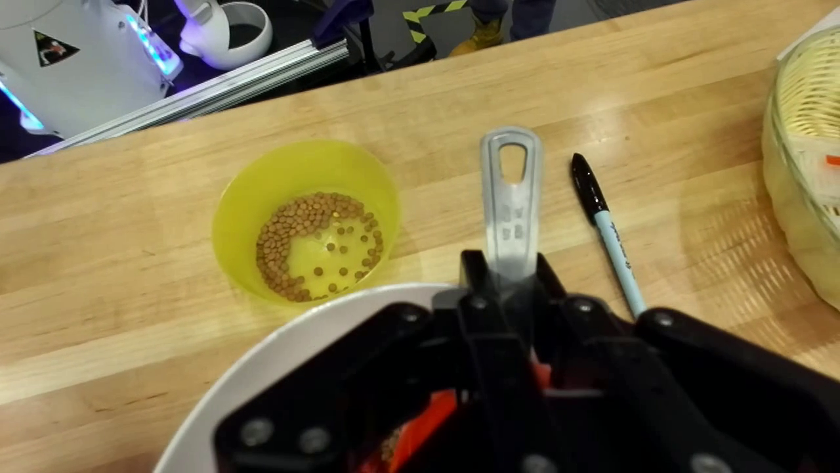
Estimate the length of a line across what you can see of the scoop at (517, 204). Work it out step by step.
Actual size ≈ 1.8 cm
Opposite edges: (483, 204), (539, 204)
Size in pixels = 539 - 483 = 56 px
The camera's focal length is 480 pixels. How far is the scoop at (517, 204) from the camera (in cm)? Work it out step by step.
Depth = focal length * actual size / size in pixels = 480 * 1.8 / 56 = 15.4 cm
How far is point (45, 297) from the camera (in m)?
0.335
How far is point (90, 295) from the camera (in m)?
0.334
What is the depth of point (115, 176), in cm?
37.3
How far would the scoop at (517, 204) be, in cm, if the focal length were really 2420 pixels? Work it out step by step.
Depth = focal length * actual size / size in pixels = 2420 * 1.8 / 56 = 77.8 cm
